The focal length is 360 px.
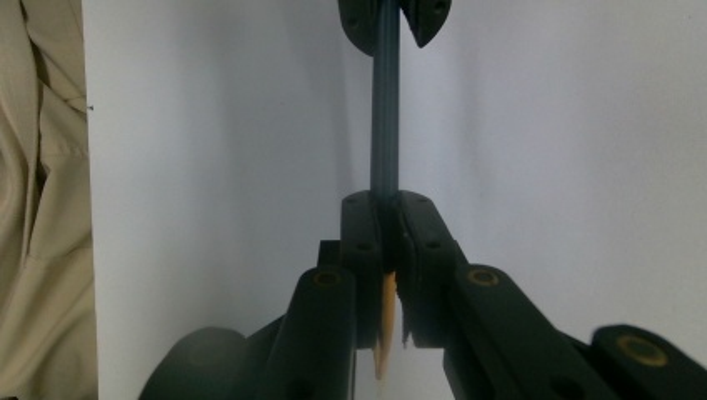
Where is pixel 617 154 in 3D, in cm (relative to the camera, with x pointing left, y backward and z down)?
(-11.8, -15.9, -2.1)

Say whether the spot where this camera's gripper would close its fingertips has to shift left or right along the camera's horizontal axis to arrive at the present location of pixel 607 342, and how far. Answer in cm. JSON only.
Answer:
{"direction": "right", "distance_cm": 3.0}

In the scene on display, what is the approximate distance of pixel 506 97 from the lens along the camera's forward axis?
0.161 meters

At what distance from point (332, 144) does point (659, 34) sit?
0.493 ft

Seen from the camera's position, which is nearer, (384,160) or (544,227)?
(384,160)

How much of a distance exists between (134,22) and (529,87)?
18.3 cm

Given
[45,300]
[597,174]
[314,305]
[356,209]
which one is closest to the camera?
[314,305]

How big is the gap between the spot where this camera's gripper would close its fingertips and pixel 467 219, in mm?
66

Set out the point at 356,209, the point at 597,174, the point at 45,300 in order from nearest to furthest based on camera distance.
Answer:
the point at 356,209 → the point at 597,174 → the point at 45,300

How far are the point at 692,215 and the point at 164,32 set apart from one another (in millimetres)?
251

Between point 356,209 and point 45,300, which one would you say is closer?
point 356,209

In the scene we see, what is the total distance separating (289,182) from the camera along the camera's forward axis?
16.5 cm

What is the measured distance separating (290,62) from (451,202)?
96mm

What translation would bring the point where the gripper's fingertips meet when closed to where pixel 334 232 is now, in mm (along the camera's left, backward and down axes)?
(17, -52, 6)

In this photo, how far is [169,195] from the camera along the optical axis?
0.551 ft

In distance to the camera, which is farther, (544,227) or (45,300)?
(45,300)

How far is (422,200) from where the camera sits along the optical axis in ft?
0.314

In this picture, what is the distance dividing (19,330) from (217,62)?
23.5 cm

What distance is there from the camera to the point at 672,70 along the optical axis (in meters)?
0.157

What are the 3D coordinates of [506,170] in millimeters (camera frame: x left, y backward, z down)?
(-69, -161, -13)

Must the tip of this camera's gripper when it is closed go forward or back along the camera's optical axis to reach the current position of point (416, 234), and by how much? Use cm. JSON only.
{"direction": "back", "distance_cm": 3.3}

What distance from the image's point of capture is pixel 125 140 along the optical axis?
6.62 inches

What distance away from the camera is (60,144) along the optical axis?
0.802 feet

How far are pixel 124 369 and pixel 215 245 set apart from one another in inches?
2.93

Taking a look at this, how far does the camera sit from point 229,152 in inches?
6.54

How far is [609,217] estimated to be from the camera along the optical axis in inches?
6.29

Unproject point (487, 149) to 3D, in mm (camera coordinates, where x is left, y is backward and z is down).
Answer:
(-61, -161, -23)
